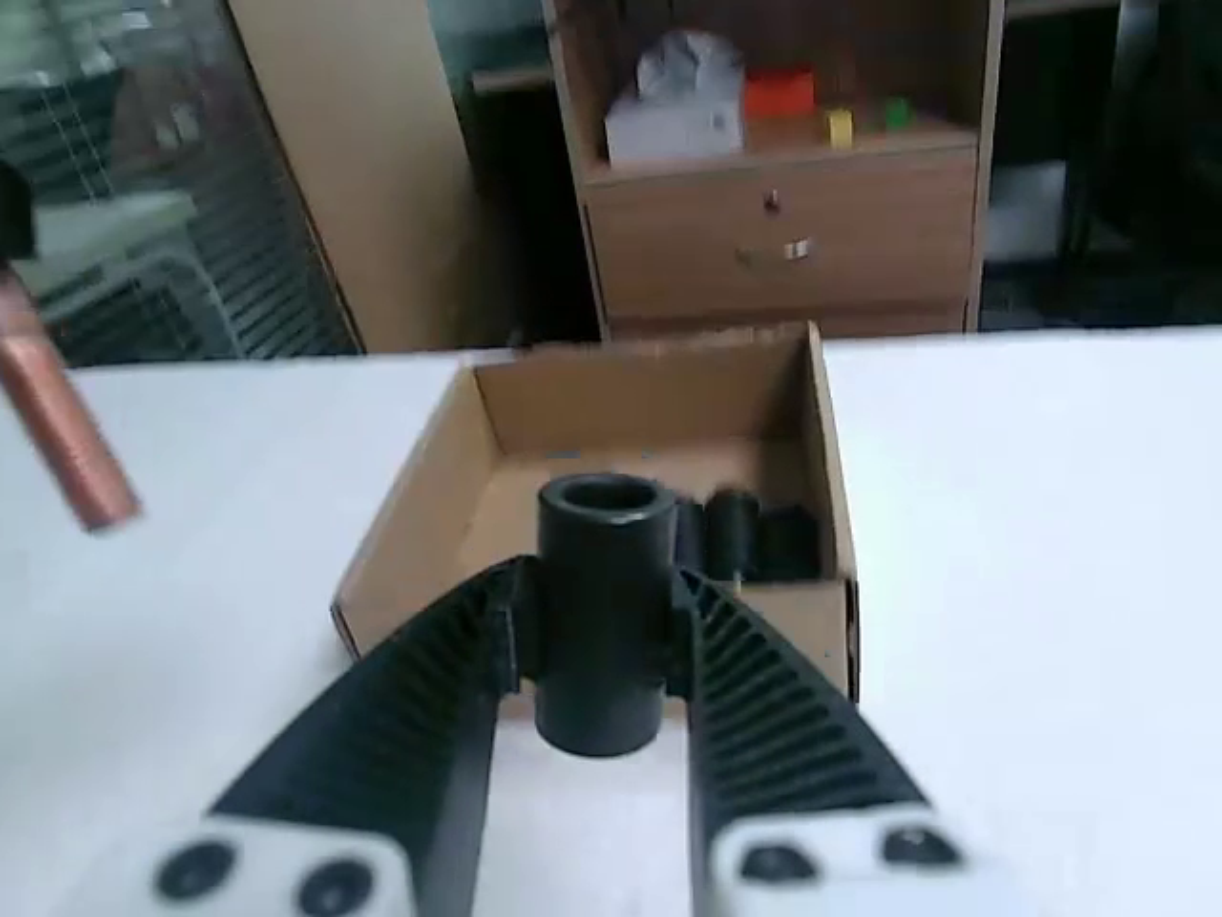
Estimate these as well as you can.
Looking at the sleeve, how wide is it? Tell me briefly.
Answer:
roughly 0.7 inches
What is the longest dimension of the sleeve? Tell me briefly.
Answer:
1.7 inches end to end.
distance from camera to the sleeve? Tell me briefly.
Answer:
I'd say 4.9 inches.
